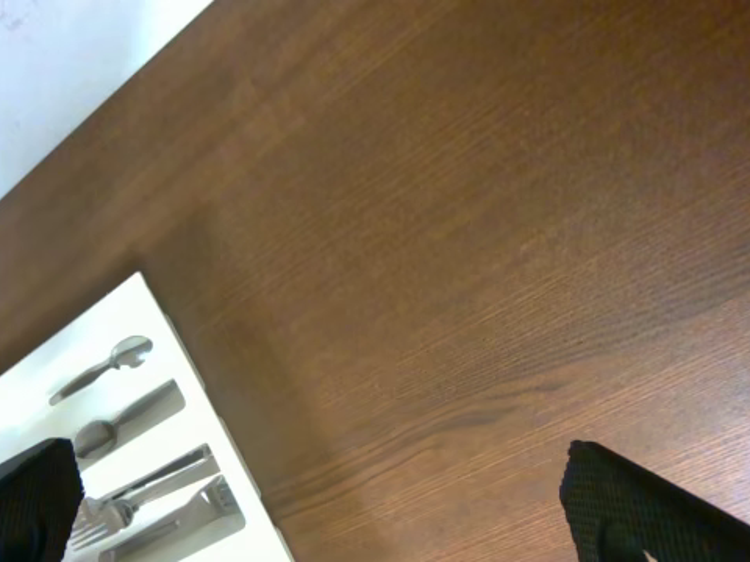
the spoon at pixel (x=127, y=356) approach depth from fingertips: 32.1 centimeters.
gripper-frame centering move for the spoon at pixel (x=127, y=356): Left by 17.6 centimeters and down by 18.7 centimeters.
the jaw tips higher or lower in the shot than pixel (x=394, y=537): Higher.
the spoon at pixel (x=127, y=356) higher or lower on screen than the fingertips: Higher.
